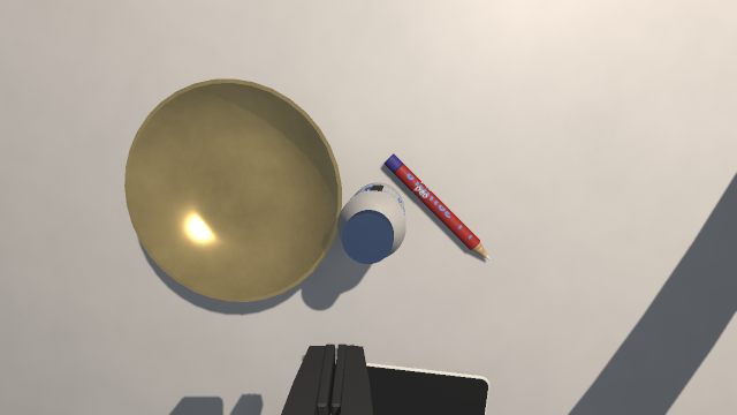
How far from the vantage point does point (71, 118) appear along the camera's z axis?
33.2 centimetres

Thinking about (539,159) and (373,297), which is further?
(373,297)

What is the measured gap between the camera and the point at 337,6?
300 millimetres

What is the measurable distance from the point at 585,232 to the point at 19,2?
0.527 meters

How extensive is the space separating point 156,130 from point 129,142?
0.064m

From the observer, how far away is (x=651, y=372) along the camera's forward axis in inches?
12.82

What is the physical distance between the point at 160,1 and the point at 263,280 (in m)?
0.250

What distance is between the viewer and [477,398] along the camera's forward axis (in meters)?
0.333

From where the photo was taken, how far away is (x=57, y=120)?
33.3 centimetres

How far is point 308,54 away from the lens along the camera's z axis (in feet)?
1.009

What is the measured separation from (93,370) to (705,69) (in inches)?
23.94

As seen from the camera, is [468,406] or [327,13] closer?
[327,13]

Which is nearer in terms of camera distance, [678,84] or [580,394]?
[678,84]

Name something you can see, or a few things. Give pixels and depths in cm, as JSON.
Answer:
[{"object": "phone", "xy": [426, 390], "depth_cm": 33.6}, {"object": "marker", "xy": [435, 205], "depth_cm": 30.6}, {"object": "bottle", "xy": [370, 225], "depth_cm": 21.0}, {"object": "bowl", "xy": [233, 190], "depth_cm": 32.6}]

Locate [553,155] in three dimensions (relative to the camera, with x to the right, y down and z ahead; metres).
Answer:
(0.153, -0.043, 0.304)

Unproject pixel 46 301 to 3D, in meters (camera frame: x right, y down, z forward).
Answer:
(-0.317, 0.092, 0.362)

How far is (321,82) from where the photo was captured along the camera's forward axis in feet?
1.017

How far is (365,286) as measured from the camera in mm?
334
